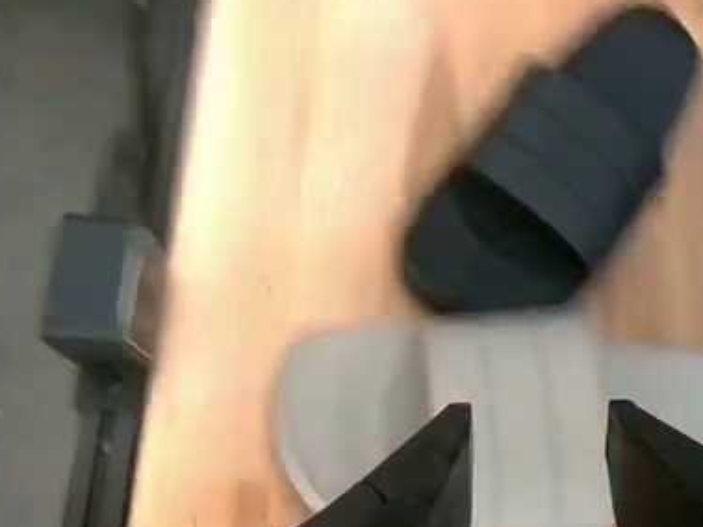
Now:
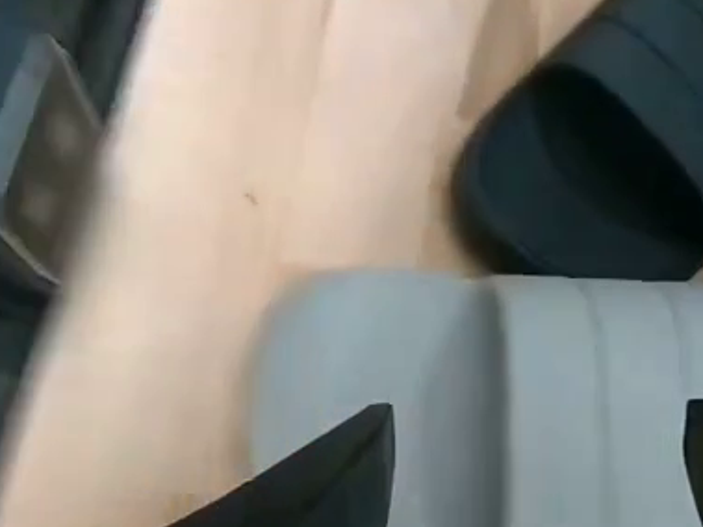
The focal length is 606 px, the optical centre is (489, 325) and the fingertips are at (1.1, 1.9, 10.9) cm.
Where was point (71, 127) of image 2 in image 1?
[153, 269]
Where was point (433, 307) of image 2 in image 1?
[382, 352]
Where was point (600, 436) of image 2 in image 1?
[492, 425]
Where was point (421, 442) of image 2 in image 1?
[386, 438]
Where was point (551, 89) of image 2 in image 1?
[464, 181]
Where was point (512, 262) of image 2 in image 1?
[444, 305]
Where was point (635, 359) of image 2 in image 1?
[514, 370]
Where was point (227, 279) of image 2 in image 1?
[254, 341]
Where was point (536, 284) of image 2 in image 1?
[449, 330]
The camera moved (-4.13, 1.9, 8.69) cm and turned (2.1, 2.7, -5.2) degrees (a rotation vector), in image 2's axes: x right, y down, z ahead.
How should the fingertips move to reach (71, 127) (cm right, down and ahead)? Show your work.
Same point in image 1: (153, 269)
Lens distortion: small
With the camera's turn undone = (153, 269) rotated by (-2.1, -2.7, 5.2) degrees = (122, 258)
Disparity in y = 258 - 127 = 131 px
Pixels from centre = 258 - 325 = -67 px
Depth = (focal length × move down - pixels from centre × move ahead) / disparity = (606 × 1.9 - (-67) × 8.69) / 131 = (1151.4 - (-582.23)) / 131 = 1733.63 / 131 = 13.2 cm
Right of the camera = (x - centre x) × depth / focal length = (71 - 489) × 13.2 / 606 = -9.1 cm
Down from the camera = (y - centre y) × depth / focal length = (127 - 325) × 13.2 / 606 = -4.3 cm
Offset = (right, down, depth) - fingertips = (-9.1, -4.3, 13.2) - (1.1, 1.9, 10.9) = (-10.2, -6.2, 2.3) cm
Between the fingers? no
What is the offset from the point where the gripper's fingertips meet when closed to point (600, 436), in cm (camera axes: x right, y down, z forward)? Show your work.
Same point in image 1: (492, 425)
Lens distortion: small
With the camera's turn undone = (492, 425) rotated by (-2.1, -2.7, 5.2) degrees = (453, 447)
Disparity in x = 453 - 600 = -147 px
Pixels from centre = 453 - 489 = -36 px
Depth = (focal length × move right - pixels from centre × move ahead) / disparity = (606 × (-4.13) - (-36) × 8.69) / (-147) = (-2502.78 - (-312.84)) / (-147) = -2189.94 / (-147) = 14.9 cm
Right of the camera = (x - centre x) × depth / focal length = (600 - 489) × 14.9 / 606 = 2.7 cm
Down from the camera = (y - centre y) × depth / focal length = (436 - 325) × 14.9 / 606 = 2.7 cm
Offset = (right, down, depth) - fingertips = (2.7, 2.7, 14.9) - (1.1, 1.9, 10.9) = (1.6, 0.8, 4.0) cm
Between the fingers? no
